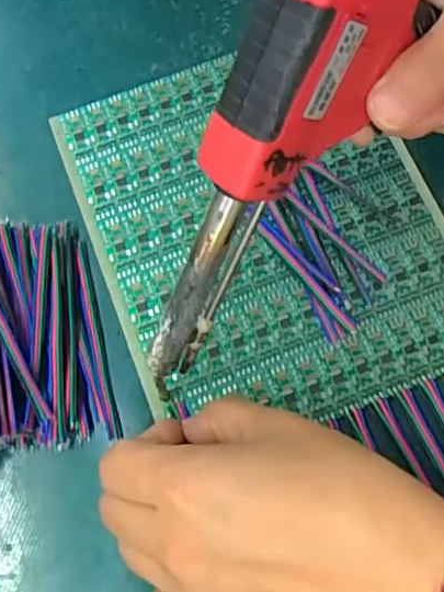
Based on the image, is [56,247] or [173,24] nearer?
[56,247]

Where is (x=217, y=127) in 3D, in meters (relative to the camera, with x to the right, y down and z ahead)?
(-0.001, -0.056, 0.211)

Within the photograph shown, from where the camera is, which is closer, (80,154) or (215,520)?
(215,520)

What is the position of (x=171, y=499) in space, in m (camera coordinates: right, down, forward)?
(-0.017, 0.068, 0.221)

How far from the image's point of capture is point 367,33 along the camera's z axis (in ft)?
0.644

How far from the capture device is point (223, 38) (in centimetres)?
34.3

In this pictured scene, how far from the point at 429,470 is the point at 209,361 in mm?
106

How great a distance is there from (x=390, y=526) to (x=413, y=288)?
131 mm

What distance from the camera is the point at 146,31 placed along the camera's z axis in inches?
13.57

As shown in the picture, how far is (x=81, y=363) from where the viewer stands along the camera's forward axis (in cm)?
29.8

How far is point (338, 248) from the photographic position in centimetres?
31.1

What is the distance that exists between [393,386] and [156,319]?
4.45 inches

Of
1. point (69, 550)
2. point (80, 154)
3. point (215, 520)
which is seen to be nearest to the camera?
point (215, 520)

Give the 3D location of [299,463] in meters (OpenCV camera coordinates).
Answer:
(0.026, 0.056, 0.221)

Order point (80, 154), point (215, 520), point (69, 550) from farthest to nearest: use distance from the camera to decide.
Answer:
point (80, 154)
point (69, 550)
point (215, 520)

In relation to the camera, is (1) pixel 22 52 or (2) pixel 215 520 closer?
(2) pixel 215 520

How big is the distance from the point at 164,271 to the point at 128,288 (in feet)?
0.064

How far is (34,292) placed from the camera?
0.297 metres

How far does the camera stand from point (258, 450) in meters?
0.230

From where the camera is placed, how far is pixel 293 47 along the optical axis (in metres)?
0.186

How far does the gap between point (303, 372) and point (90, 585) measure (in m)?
0.128

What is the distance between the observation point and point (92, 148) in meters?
0.326

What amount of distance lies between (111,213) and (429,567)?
206mm
